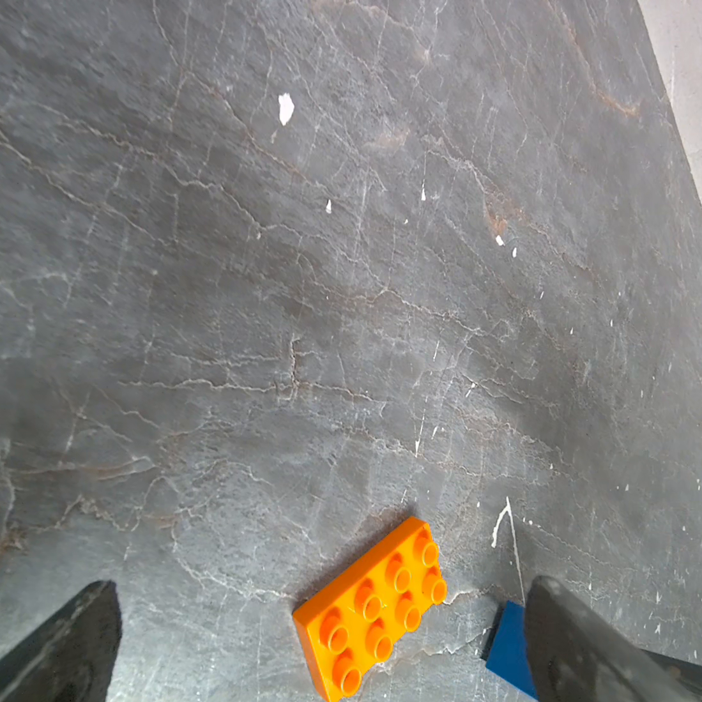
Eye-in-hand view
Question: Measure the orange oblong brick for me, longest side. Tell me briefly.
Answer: 61 mm end to end.

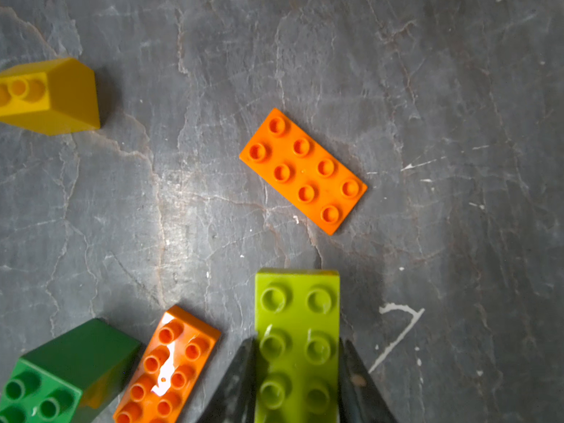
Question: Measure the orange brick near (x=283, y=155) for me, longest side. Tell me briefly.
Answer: 63 mm end to end.

